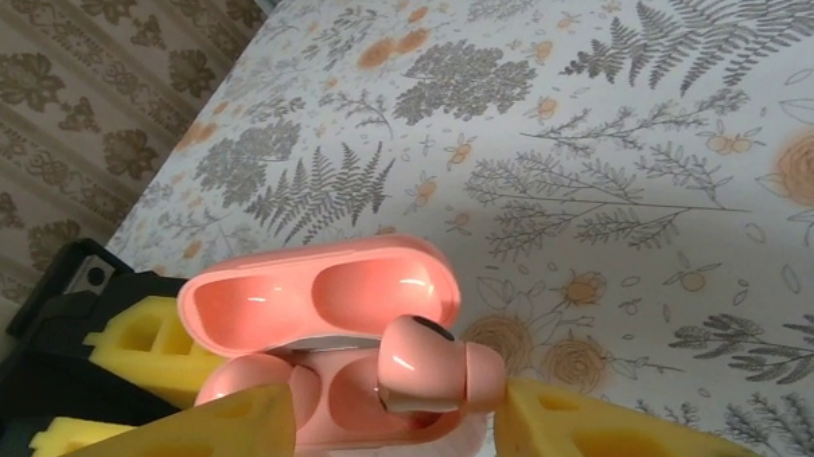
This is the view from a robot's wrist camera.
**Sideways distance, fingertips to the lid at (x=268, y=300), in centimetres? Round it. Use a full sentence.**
The lateral shift required before the jaws line up with the lid at (x=268, y=300) is 3 centimetres to the left.

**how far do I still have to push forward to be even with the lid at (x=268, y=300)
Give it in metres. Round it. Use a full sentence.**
Along where the gripper points, the separation between its tips and the lid at (x=268, y=300) is 0.02 metres.

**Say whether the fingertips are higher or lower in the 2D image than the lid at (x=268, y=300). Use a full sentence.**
The fingertips are lower in the 2D image.

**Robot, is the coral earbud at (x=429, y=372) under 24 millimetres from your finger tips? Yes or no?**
yes

